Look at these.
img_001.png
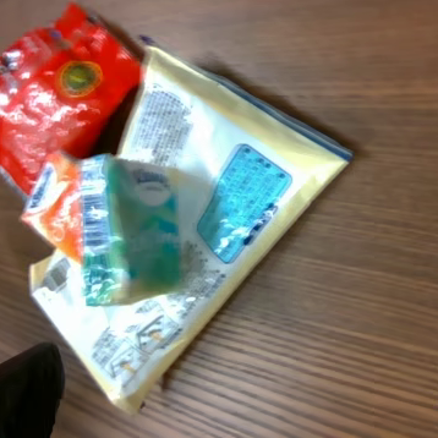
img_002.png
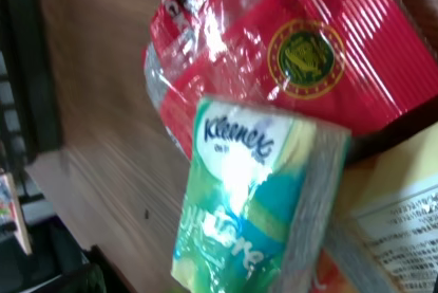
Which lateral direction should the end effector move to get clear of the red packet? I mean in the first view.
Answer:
right
